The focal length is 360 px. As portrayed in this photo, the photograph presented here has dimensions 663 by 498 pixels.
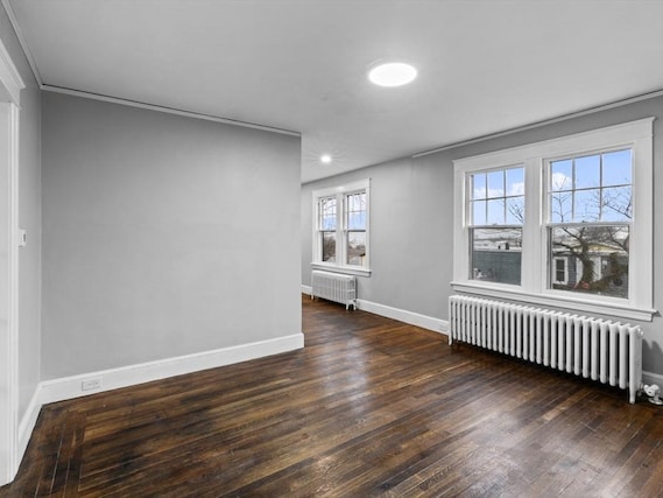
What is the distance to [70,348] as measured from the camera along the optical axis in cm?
308

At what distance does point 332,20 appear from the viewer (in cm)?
201

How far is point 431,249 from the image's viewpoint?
506cm

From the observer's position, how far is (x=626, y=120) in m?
3.07

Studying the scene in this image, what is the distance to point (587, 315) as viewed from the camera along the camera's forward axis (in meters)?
3.37

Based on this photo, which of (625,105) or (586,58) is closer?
(586,58)

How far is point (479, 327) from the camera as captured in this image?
407 cm

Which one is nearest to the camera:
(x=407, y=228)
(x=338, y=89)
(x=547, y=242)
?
(x=338, y=89)

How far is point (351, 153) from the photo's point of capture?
519 cm

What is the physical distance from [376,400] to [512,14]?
2.80 m

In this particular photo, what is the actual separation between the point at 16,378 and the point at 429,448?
2.52m

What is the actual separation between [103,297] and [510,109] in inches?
162

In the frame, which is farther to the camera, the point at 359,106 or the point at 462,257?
the point at 462,257

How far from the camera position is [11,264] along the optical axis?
2.07 m

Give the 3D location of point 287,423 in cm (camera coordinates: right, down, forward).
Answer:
(-32, 127, 260)

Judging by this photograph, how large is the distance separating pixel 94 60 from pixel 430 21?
2280 millimetres

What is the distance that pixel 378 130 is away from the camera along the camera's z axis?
4059 millimetres

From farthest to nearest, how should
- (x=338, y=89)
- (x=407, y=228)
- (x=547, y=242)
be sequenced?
(x=407, y=228) → (x=547, y=242) → (x=338, y=89)

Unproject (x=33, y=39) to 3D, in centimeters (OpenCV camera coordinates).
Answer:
(-186, -131, 231)

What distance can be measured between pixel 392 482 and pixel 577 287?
2.86 m

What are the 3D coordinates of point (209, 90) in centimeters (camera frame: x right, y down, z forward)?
(-102, -133, 303)

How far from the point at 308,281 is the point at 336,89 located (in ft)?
18.1
